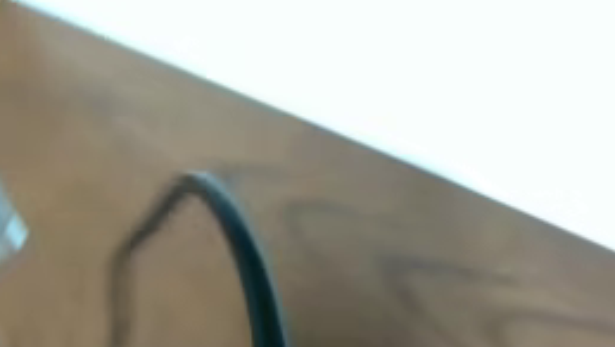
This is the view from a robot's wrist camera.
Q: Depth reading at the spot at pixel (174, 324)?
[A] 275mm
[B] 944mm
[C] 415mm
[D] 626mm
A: D
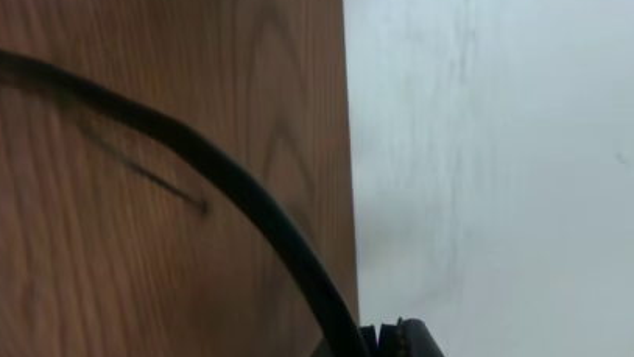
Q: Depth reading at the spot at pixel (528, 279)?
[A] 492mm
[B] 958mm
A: A
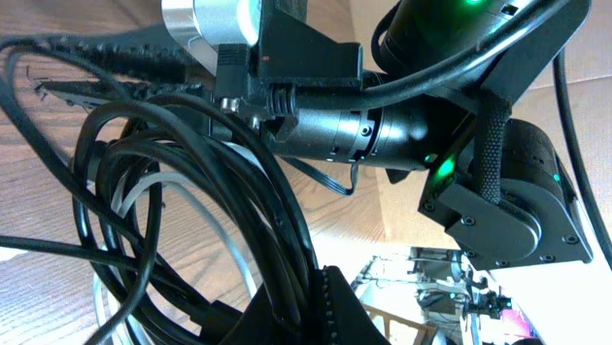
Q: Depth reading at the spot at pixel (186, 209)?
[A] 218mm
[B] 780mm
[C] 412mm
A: C
